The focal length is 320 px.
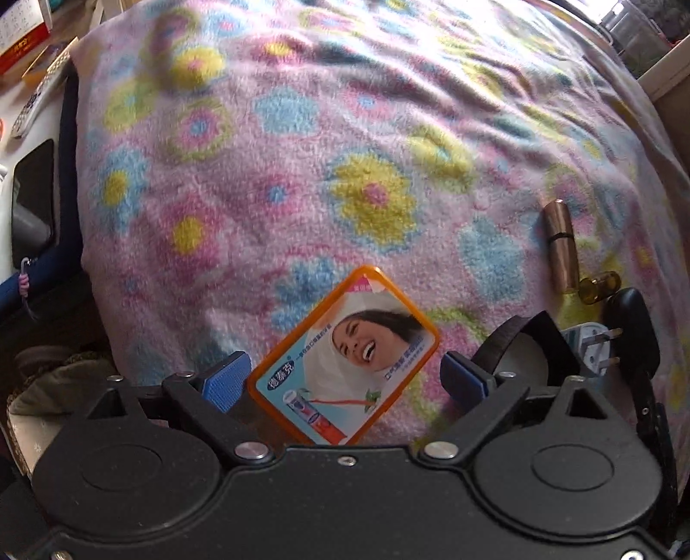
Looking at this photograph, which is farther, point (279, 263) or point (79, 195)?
point (79, 195)

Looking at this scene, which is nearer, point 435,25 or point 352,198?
point 352,198

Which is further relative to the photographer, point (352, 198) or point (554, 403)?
point (352, 198)

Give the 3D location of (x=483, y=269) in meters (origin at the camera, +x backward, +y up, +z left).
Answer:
(-0.190, 0.008, -0.084)

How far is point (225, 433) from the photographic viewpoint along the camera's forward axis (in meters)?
0.07

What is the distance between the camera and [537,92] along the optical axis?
275 millimetres

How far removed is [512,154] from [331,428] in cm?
23.4

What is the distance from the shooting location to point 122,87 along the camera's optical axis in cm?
19.1

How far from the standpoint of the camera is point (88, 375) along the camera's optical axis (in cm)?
19.4

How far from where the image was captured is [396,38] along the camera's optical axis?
0.25 metres

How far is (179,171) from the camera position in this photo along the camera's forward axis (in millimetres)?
171

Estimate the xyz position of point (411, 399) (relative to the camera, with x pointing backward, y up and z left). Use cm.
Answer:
(-16.5, -6.5, -3.4)

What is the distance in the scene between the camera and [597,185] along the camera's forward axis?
0.23 metres

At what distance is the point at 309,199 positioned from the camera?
0.17 m

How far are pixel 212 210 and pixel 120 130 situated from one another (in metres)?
0.12

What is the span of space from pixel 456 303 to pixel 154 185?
0.656 ft

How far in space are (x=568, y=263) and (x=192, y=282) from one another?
242 millimetres

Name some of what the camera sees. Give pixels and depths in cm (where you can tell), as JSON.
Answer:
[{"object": "pink floral fleece blanket", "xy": [345, 129], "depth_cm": 19.2}, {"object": "small amber glass vial", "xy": [602, 289]}, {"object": "rose-gold lipstick tube", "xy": [561, 246], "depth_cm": 19.4}, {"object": "white plug adapter", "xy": [591, 349], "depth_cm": 16.3}]
